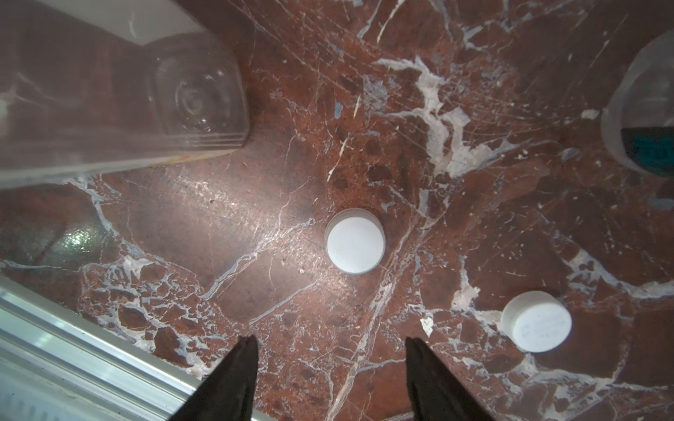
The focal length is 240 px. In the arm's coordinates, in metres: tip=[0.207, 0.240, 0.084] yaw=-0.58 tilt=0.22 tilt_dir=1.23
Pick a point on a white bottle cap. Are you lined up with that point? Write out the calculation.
White bottle cap: pixel (354, 233)
Spot straight below the gripper: (336, 267)
Error right in the picture: about 0.011 m
Error up in the picture: about 0.023 m
Picture right, in the arm's axes = (cos(yaw), sin(yaw)) = (cos(-0.58), sin(-0.58)) = (0.836, -0.548)
Picture up, in the arm's axes = (-sin(yaw), cos(yaw)) = (0.548, 0.836)
Move = error right * picture right + error up * picture up = 0.011 * (0.836, -0.548) + 0.023 * (0.548, 0.836) = (0.022, 0.013) m
New position = tip + move = (0.207, 0.240) + (0.022, 0.013) = (0.229, 0.253) m
Length of the move = sqrt(0.022^2 + 0.013^2) = 0.026 m
Lined up (within 0.02 m)? 0.026 >= 0.02, so no
